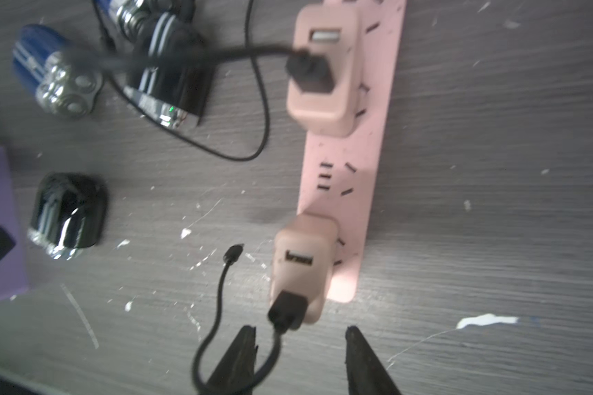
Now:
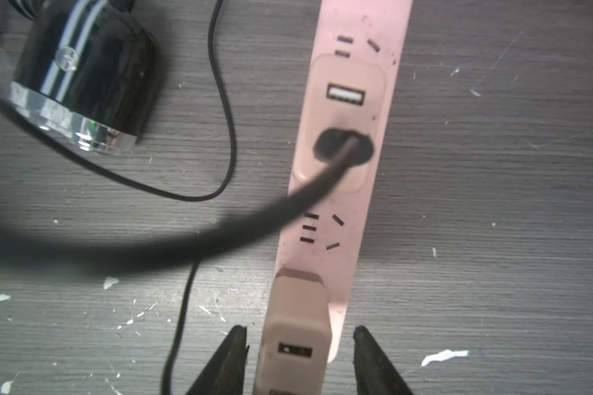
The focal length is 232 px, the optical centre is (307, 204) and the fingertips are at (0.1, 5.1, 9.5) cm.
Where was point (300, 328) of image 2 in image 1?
[303, 240]
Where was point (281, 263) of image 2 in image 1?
[302, 208]
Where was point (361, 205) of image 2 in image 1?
[372, 151]
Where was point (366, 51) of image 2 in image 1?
[369, 5]
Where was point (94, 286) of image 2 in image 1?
[176, 235]
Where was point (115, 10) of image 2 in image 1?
[180, 22]
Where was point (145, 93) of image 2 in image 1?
[202, 82]
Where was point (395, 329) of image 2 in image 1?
[425, 286]
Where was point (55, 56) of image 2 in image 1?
[146, 64]
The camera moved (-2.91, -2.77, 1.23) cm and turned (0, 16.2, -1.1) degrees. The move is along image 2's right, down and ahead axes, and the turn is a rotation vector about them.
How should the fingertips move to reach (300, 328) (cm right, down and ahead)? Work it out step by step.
Same point in image 1: (303, 240)
Lens distortion: small
Corrected for the turn = (303, 240) rotated by (0, -16.2, 1.1) degrees = (234, 241)
Parallax in y = 241 − 328 = -87 px
Pixels from centre = 241 − 204 = 37 px
Depth = (focal length × move down − pixels from centre × move ahead) ÷ parallax = (232 × (-2.77) − 37 × 1.23) ÷ (-87) = (-642.64 − 45.51) ÷ (-87) = -688.15 ÷ (-87) = 7.9 cm
Right of the camera ≈ -0.2 cm
Down from the camera ≈ 3.9 cm
From the fingertips = (right, down, depth) − fingertips = (-0.2, 3.9, 7.9) − (0.1, 5.1, 9.5) = (-0.3, -1.2, -1.6) cm
Between the fingers? maybe
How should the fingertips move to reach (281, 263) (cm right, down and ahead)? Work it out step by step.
Same point in image 1: (302, 208)
Lens distortion: small, but non-square pixels can throw off triangulation
Depth by eye ≈ 12.7 cm
Right of the camera ≈ -1.5 cm
Down from the camera ≈ 3.0 cm
From the fingertips = (right, down, depth) − fingertips = (-1.5, 3.0, 12.7) − (0.1, 5.1, 9.5) = (-1.6, -2.1, 3.2) cm
Between the fingers? no
